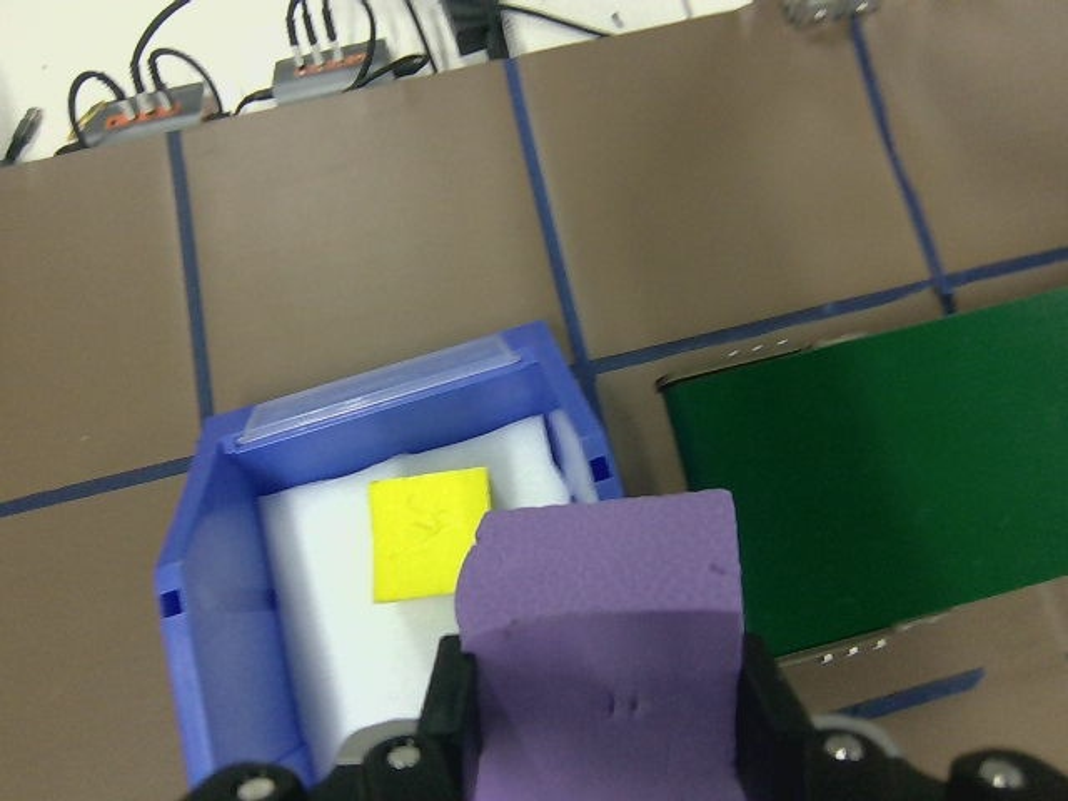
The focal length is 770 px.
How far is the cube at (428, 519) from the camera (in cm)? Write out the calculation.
Physical size ≈ 6.0 cm
Edges: (424, 474), (437, 596)
Size in pixels = √((437 - 424)² + (596 - 474)²) = 123 px
Distance = focal length × physical size / size in pixels = 770 × 6.0 / 123 = 37.6 cm
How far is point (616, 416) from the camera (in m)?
0.491
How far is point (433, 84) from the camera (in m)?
0.553
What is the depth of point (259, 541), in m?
0.428
